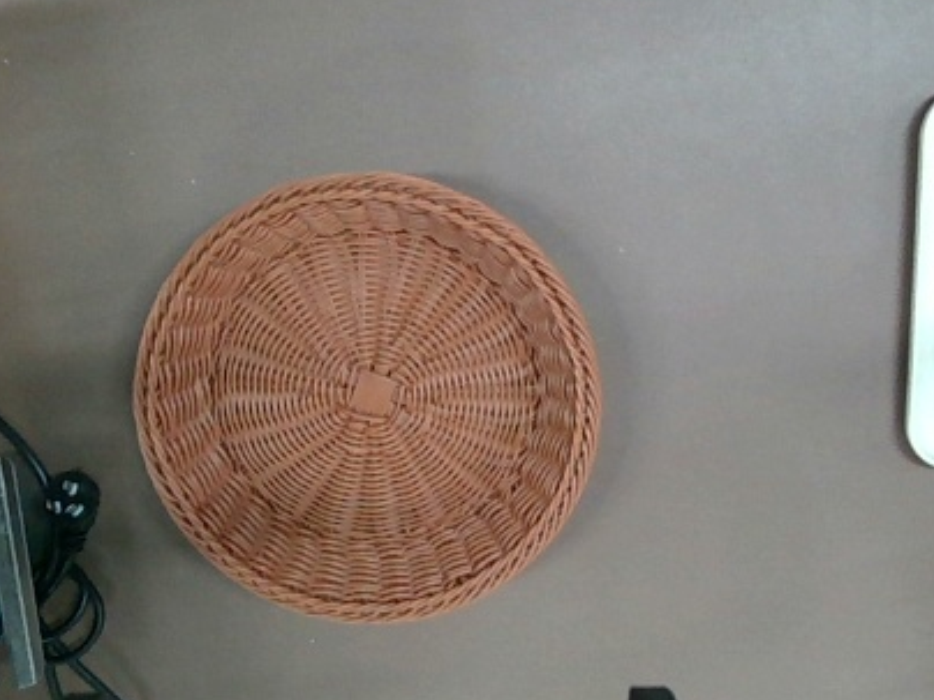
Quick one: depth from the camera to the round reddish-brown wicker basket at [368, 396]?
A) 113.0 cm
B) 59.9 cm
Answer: B
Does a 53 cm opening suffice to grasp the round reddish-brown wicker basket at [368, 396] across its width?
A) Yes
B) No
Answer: A
